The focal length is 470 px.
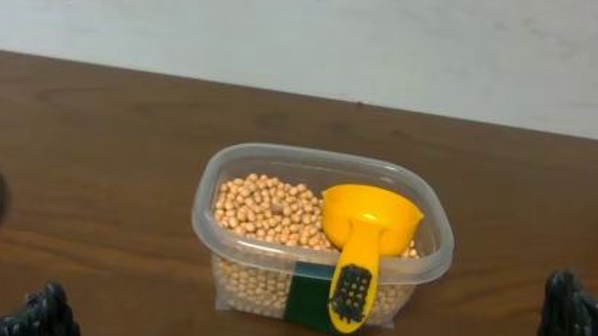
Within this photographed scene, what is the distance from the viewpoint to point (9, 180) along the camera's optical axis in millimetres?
375

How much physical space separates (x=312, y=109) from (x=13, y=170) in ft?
1.09

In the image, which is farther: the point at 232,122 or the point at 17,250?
the point at 232,122

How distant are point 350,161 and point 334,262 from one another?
0.11 m

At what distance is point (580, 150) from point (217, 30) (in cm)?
50.3

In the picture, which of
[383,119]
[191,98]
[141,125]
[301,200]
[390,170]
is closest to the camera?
[301,200]

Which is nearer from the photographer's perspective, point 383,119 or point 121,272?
point 121,272

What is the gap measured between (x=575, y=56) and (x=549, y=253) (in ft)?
1.10

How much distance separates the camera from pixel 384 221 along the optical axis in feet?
0.97

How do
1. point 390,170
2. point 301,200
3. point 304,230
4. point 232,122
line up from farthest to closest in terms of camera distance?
point 232,122 → point 390,170 → point 301,200 → point 304,230

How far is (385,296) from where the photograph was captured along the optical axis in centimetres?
27.4

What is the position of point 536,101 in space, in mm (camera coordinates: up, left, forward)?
(93, -332, 648)

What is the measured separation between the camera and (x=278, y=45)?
589 mm

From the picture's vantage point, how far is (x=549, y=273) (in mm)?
387

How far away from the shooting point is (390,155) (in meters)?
0.52

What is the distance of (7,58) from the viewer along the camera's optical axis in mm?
570

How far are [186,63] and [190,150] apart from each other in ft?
0.61

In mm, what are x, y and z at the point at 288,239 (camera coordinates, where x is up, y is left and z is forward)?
(-43, 7, 286)

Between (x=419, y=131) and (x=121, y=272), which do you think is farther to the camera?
(x=419, y=131)

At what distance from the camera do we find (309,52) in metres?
0.60

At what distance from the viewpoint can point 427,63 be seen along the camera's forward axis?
611mm

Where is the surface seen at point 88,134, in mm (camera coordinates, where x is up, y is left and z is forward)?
(33, 204, 451)

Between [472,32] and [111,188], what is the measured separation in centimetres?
46.9
